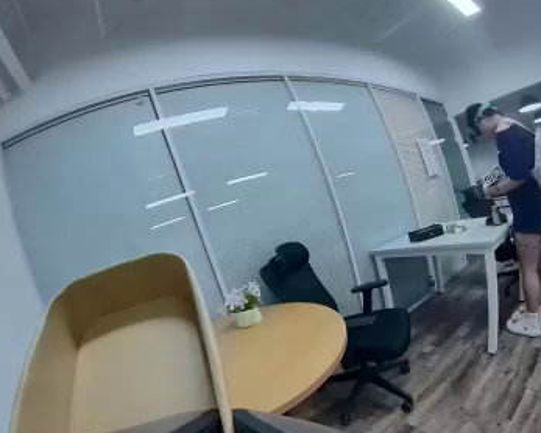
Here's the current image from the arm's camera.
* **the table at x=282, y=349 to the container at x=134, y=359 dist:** 0.65 meters
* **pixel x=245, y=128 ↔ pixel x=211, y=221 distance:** 0.72 meters
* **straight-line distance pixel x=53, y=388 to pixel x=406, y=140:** 3.13 meters
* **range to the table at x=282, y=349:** 0.66 meters
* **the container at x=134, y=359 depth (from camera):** 0.12 meters
